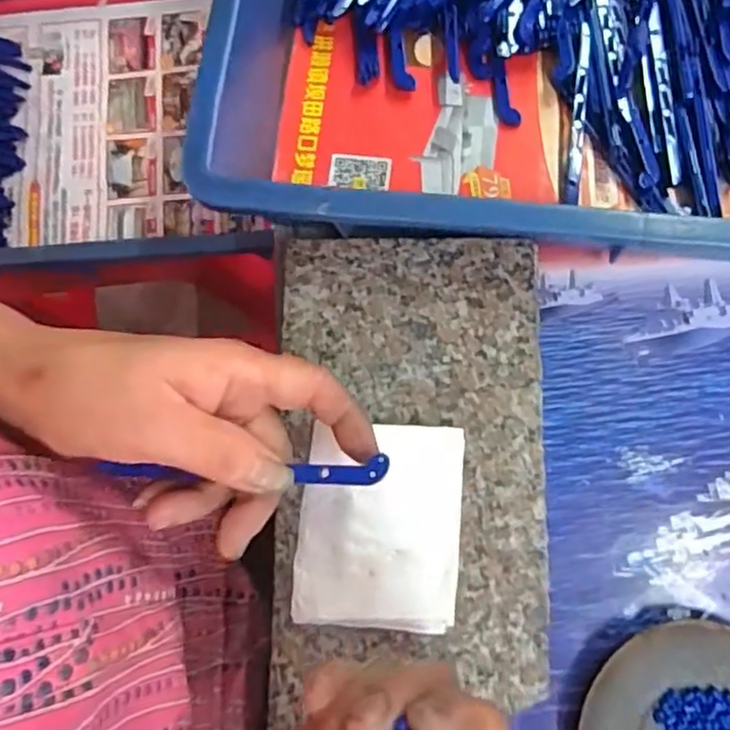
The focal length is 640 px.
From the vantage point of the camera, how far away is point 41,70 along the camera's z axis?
0.61 meters

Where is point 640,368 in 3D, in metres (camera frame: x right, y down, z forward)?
(0.156, 0.001, 0.338)

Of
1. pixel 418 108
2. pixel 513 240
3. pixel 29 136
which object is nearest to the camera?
pixel 513 240

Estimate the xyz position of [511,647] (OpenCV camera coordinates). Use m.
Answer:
(0.073, 0.132, 0.310)

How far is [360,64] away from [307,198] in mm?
127

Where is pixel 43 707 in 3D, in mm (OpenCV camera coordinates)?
(-109, 119, 265)

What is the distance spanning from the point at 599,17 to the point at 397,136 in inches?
5.58

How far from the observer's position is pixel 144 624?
32.0 centimetres

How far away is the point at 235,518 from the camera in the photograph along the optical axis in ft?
0.95

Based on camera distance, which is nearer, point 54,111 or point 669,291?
point 669,291

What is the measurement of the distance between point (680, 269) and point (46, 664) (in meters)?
0.34

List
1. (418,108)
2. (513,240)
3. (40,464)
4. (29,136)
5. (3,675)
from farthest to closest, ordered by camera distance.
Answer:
(29,136), (418,108), (513,240), (40,464), (3,675)

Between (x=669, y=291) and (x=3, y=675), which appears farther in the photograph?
(x=669, y=291)

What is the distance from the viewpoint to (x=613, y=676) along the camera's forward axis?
0.31 m

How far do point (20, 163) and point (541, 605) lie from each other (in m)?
0.56

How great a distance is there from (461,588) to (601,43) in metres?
0.31

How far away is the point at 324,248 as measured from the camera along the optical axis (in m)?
0.35

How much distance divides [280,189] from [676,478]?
252 mm

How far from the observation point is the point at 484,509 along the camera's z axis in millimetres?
319

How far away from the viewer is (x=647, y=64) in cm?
32.6

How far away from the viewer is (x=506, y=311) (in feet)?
1.08

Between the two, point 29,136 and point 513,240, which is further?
point 29,136

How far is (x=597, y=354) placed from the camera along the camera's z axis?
0.34m
